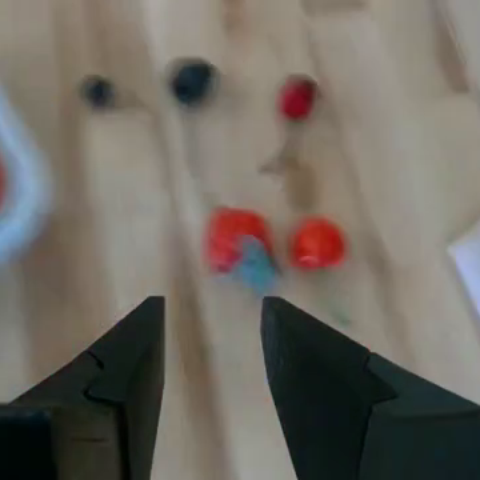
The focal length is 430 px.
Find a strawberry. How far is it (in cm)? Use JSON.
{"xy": [235, 240], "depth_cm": 20.0}
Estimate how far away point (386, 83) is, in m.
0.246
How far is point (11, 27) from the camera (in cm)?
24.8
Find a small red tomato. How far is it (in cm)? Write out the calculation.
Position in the image: (319, 243)
Edge pixels: (290, 243), (346, 243)
Size in the image = 346 - 290 = 56 px
Actual size ~ 2.6 cm
Depth = focal length * actual size / size in the image = 430 * 2.6 / 56 = 20.0 cm
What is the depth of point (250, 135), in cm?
23.7
